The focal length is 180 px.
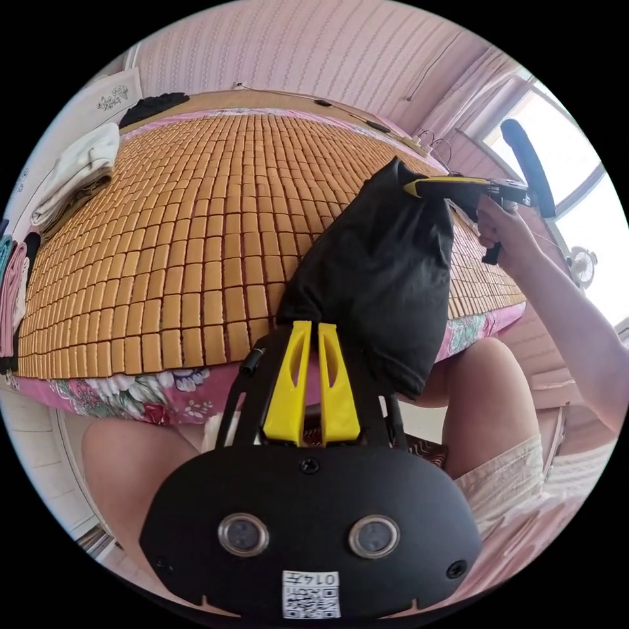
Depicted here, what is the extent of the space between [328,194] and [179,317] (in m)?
0.401

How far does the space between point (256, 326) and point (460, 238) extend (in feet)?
2.560

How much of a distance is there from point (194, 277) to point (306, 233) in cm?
20.7

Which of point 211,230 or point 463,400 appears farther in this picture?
point 463,400

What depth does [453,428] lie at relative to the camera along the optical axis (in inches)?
12.74

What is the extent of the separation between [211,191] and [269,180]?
0.137 meters

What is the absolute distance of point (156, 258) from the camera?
22.1cm

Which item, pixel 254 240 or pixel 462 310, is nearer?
pixel 254 240

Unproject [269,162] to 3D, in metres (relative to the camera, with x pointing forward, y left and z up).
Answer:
(0.375, 0.126, 0.416)

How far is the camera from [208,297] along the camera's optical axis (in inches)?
9.02

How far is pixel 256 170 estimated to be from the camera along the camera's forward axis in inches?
13.67

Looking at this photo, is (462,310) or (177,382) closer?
(177,382)

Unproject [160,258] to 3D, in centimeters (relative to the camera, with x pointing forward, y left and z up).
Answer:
(22.3, 25.2, 9.8)

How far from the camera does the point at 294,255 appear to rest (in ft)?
0.958

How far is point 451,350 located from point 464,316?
10.1 cm

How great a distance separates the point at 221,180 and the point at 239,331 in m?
0.349

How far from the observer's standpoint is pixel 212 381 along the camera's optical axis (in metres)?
0.207

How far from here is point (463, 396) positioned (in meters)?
0.357

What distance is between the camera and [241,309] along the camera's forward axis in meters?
0.237

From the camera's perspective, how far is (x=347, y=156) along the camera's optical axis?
0.496 meters

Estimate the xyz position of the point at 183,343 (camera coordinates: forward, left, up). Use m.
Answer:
(0.201, 0.172, -0.030)

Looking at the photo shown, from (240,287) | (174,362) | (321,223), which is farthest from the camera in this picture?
(321,223)

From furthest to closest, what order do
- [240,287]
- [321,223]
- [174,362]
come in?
[321,223] > [240,287] > [174,362]
